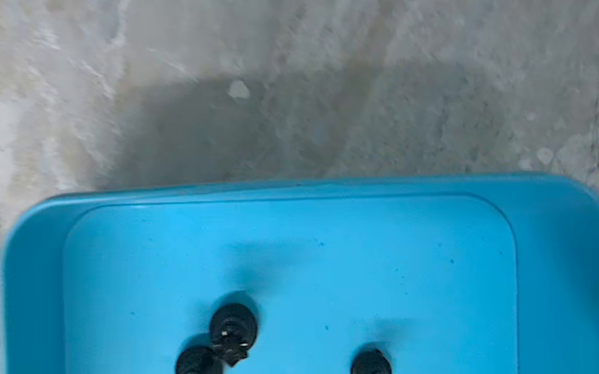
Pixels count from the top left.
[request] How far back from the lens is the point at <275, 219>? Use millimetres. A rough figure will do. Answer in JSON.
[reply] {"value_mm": 202}
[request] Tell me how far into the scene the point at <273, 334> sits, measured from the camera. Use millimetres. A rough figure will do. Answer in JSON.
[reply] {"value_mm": 197}
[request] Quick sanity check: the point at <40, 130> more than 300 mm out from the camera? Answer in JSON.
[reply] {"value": false}
